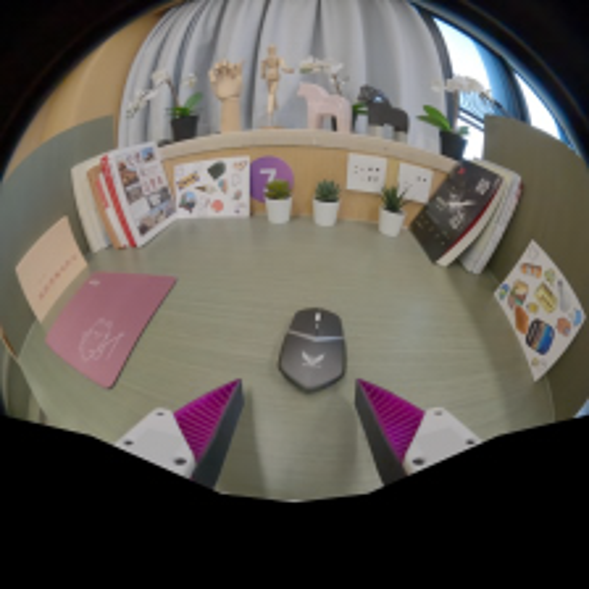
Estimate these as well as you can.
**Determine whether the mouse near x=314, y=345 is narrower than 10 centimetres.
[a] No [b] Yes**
[b] Yes

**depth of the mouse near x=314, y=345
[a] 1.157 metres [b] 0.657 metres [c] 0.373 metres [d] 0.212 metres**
[d] 0.212 metres

